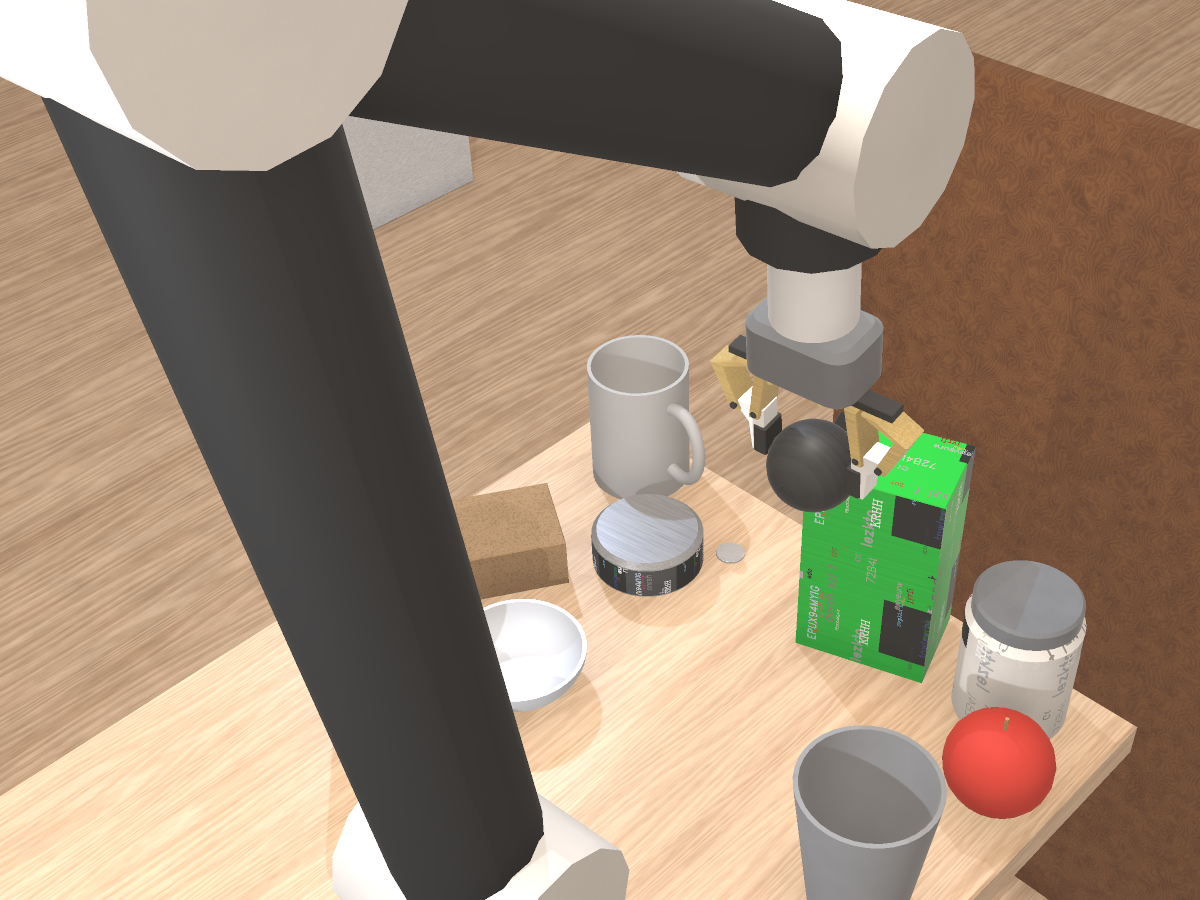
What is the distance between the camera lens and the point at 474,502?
45.59 inches

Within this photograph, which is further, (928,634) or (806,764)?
(928,634)

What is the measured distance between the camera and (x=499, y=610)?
1.088 meters

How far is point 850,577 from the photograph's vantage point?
1024 millimetres

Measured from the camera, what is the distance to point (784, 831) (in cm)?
96.5

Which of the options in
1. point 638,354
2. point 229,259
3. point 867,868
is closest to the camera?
point 229,259

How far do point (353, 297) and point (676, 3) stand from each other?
7.16 inches

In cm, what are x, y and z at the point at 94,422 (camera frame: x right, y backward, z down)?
(-84.7, -253.0, -4.6)

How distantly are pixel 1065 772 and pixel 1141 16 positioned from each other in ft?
9.916

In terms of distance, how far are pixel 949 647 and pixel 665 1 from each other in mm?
642

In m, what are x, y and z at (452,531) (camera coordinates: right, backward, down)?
(-0.058, -0.592, 0.032)

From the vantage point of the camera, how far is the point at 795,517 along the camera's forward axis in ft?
7.471

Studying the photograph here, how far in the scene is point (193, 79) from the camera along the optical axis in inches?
15.16

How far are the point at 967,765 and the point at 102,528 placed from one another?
170.8 cm

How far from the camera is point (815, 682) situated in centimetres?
106.0

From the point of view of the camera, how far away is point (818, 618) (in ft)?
3.487
